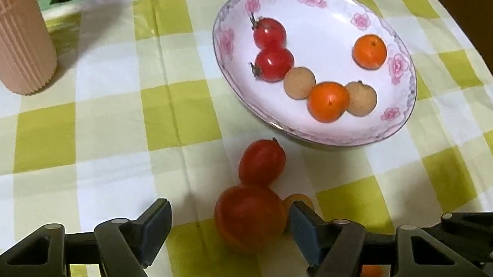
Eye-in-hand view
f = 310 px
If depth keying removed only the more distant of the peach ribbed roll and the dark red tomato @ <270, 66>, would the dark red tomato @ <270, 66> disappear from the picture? Yes.
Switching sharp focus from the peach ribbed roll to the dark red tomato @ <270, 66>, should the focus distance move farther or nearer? Farther.
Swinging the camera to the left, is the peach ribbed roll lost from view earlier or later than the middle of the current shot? Later.
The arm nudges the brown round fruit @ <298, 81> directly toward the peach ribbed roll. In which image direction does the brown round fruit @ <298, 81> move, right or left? Left.
